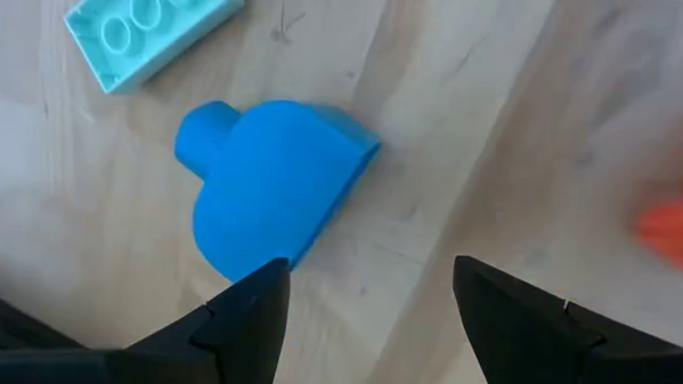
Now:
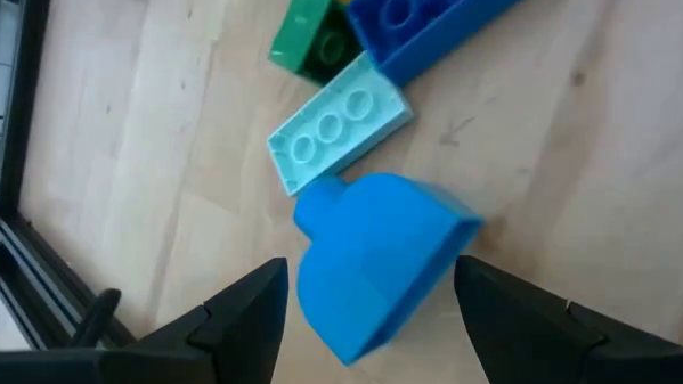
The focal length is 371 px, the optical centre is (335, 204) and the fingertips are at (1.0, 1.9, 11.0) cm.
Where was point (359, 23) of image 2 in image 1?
out of view
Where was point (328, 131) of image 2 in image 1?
[146, 14]
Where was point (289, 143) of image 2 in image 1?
[96, 24]
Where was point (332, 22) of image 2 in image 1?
out of view
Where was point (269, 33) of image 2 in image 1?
out of view
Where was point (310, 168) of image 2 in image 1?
[129, 59]
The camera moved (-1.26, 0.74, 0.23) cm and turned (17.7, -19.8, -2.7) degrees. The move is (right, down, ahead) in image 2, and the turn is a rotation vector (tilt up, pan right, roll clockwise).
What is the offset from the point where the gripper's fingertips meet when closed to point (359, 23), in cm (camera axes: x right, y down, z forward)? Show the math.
In image 1: out of view, so can't triangulate
Estimated depth ≈ 14.4 cm
Right of the camera = (x - centre x) * depth / focal length = (359 - 335) * 14.4 / 371 = 0.9 cm
Down from the camera = (y - centre y) * depth / focal length = (23 - 204) * 14.4 / 371 = -7.0 cm
Offset = (right, down, depth) - fingertips = (0.9, -7.0, 14.4) - (1.0, 1.9, 11.0) = (-0.1, -8.9, 3.4) cm
Between the fingers? no
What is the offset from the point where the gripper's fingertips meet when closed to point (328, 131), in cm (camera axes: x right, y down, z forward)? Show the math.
In image 1: (146, 14)
Lens distortion: small, but the parallax is too slight for a reliable depth
Estimated depth ≈ 17.5 cm
Right of the camera = (x - centre x) * depth / focal length = (328 - 335) * 17.5 / 371 = -0.3 cm
Down from the camera = (y - centre y) * depth / focal length = (131 - 204) * 17.5 / 371 = -3.4 cm
Offset = (right, down, depth) - fingertips = (-0.3, -3.4, 17.5) - (1.0, 1.9, 11.0) = (-1.3, -5.3, 6.5) cm
Between the fingers? no
